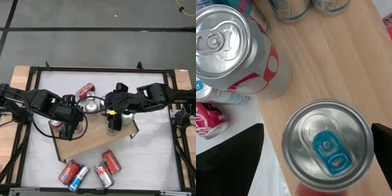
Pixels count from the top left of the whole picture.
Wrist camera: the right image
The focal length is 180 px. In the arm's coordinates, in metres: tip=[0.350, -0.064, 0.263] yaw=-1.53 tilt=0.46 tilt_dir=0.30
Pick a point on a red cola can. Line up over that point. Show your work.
Red cola can: pixel (197, 111)
Where the gripper would land: (315, 130)
Error right in the picture ≈ -0.241 m
Error up in the picture ≈ 0.019 m
Picture right, in the arm's axes = (cos(yaw), sin(yaw)) = (cos(-1.53), sin(-1.53)) = (0.041, -0.999)
Picture up, in the arm's axes = (-sin(yaw), cos(yaw)) = (0.999, 0.041)
Move = error right · picture right + error up · picture up = -0.241 · (0.041, -0.999) + 0.019 · (0.999, 0.041) = (0.009, 0.242) m
Goal = tip + move = (0.350, -0.064) + (0.009, 0.242) = (0.359, 0.178) m
Distance to move = √(0.009² + 0.242²) = 0.242 m
Lined up to begin with (within 0.02 m)? 0.242 ≥ 0.02, so no
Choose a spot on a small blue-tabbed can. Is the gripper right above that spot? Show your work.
Small blue-tabbed can: pixel (205, 93)
Where the gripper would land: (315, 130)
Error right in the picture ≈ -0.175 m
Error up in the picture ≈ 0.045 m
Picture right, in the arm's axes = (cos(yaw), sin(yaw)) = (cos(-1.53), sin(-1.53)) = (0.041, -0.999)
Picture up, in the arm's axes = (-sin(yaw), cos(yaw)) = (0.999, 0.041)
Move = error right · picture right + error up · picture up = -0.175 · (0.041, -0.999) + 0.045 · (0.999, 0.041) = (0.038, 0.177) m
Goal = tip + move = (0.350, -0.064) + (0.038, 0.177) = (0.388, 0.113) m
Distance to move = √(0.038² + 0.177²) = 0.181 m
Lined up (within 0.02 m)? 0.181 ≥ 0.02, so no
